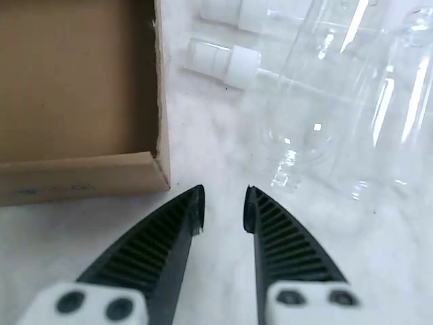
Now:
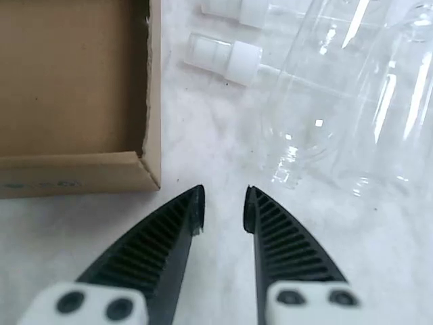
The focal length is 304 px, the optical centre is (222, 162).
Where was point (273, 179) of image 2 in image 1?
[272, 183]
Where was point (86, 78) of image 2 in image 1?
[86, 82]
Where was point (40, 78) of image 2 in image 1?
[41, 83]
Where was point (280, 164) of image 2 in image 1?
[279, 167]
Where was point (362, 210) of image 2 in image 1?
[361, 213]
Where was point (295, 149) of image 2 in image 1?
[294, 153]
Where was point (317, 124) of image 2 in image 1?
[316, 128]
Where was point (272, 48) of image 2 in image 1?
[271, 53]
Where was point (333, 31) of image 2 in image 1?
[331, 36]
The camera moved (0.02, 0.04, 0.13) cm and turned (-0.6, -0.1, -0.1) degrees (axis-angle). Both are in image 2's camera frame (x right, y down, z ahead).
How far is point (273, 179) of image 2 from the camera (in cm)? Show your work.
Match in image 1: (272, 183)
Lens distortion: small
Without the rotation = (272, 183) rotated by (0.6, 0.1, 0.1) degrees = (272, 180)
Parallax in x = 272 - 273 = -1 px, too small to triangulate
Estimated depth ≈ 17.1 cm
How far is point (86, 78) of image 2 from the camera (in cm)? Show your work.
Match in image 1: (86, 82)
Lens distortion: small
Without the rotation = (86, 82) rotated by (0.6, 0.1, 0.1) degrees = (86, 78)
Parallax in x = 86 - 86 = 0 px, too small to triangulate
Estimated depth ≈ 18.2 cm
